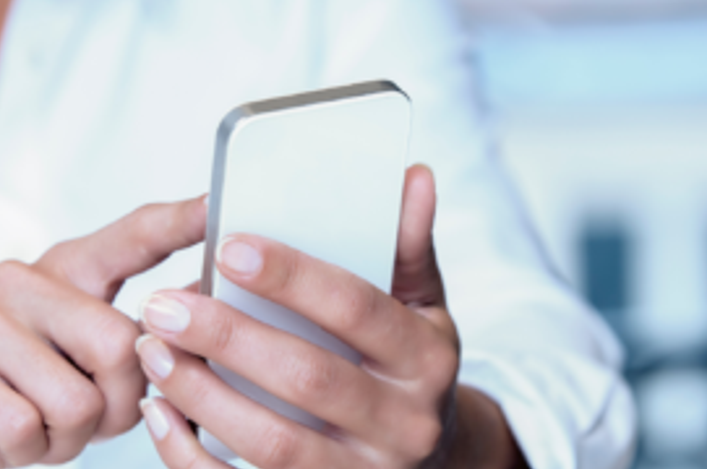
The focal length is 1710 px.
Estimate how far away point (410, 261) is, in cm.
60.7
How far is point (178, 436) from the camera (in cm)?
57.5
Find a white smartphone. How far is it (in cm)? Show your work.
Location: (309, 201)
Opposite edges: (223, 457), (348, 87)
Apparent size = sqrt((348 - 223)^2 + (457 - 87)^2) = 391 px
Actual size ≈ 12.6 cm
Depth = focal length * actual size / apparent size = 1710 * 12.6 / 391 = 55.1 cm
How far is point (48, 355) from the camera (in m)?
0.588
